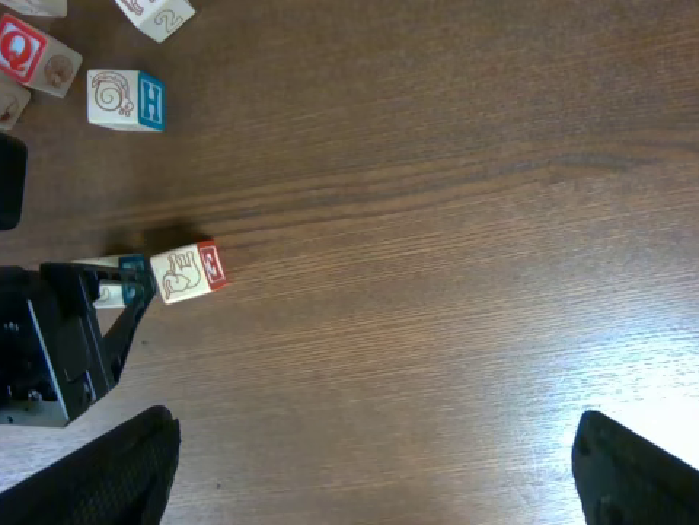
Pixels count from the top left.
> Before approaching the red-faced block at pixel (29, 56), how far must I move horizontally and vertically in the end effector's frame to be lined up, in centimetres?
left by 20.3; up by 6.6
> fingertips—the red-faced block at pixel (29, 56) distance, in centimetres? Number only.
31.1
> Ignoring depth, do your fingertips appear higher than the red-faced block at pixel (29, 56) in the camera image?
no
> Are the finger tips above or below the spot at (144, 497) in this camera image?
above
